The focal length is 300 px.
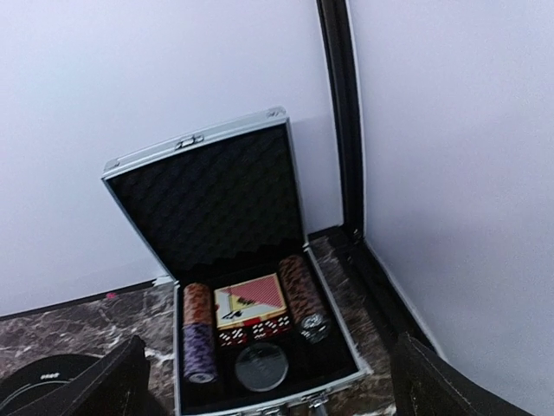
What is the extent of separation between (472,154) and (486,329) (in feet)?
0.550

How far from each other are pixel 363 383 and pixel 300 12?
0.441 metres

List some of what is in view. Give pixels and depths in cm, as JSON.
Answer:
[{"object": "silver hinged case", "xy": [260, 152], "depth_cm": 30.7}]

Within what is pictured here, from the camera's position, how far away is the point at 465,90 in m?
0.177

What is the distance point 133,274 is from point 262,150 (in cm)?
34.2

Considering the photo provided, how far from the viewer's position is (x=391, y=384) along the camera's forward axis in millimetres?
269

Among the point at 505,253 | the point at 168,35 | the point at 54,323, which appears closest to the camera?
the point at 505,253

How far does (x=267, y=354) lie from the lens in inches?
12.70

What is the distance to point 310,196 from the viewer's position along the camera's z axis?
47.4cm

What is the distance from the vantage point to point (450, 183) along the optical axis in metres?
0.234

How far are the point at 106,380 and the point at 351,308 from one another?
34.6 cm

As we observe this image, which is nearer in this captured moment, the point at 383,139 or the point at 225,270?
the point at 383,139

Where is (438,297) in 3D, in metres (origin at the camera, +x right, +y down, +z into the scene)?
(0.200, 0.105, 0.301)

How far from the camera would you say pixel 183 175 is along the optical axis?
12.10 inches

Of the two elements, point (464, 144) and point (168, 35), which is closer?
point (464, 144)

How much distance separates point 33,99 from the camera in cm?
28.8

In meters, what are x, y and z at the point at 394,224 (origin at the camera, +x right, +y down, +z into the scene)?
(0.168, 0.022, 0.374)

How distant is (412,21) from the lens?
200 mm
